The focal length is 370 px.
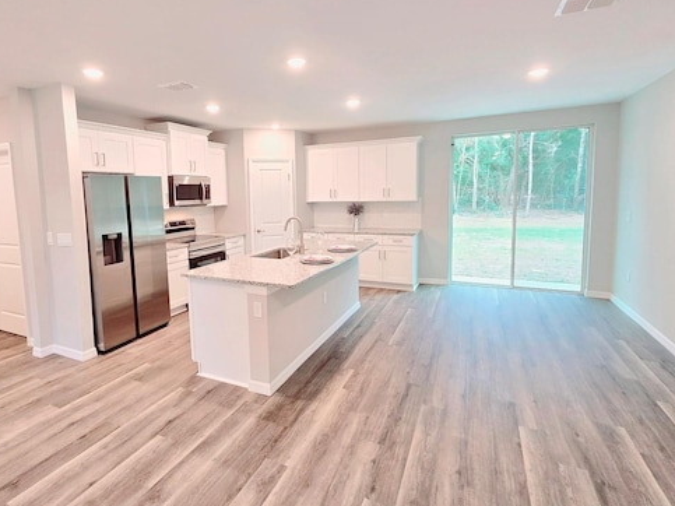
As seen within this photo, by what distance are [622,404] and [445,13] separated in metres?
2.97

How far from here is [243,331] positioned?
3.02 metres

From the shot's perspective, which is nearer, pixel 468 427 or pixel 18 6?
pixel 18 6

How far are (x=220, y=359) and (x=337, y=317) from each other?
1.57m

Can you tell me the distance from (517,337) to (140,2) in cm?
440

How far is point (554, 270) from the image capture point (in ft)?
20.2

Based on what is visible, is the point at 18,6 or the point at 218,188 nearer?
the point at 18,6

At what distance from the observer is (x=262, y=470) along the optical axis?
219cm

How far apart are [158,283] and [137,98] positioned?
82.2 inches

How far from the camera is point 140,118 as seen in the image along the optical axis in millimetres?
4702

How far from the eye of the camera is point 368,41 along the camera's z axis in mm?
2569

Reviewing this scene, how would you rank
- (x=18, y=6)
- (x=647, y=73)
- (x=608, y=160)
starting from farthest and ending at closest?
(x=608, y=160)
(x=647, y=73)
(x=18, y=6)

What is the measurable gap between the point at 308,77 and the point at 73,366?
3.49 metres

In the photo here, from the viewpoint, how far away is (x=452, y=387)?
319 centimetres

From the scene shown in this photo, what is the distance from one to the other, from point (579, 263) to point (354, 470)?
519cm

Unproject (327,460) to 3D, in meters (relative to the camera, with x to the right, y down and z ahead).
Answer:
(-0.08, 1.22, 2.30)

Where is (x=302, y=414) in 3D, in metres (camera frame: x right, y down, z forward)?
(-0.27, 1.14, 2.74)

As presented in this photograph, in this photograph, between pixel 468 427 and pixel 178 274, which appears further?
pixel 178 274

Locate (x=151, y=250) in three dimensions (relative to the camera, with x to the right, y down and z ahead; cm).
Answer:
(-215, -3, 404)

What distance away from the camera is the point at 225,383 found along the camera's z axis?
311 cm

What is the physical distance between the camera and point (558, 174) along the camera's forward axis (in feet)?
19.0

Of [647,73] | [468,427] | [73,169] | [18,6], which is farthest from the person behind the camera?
[647,73]

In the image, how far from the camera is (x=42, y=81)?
297cm
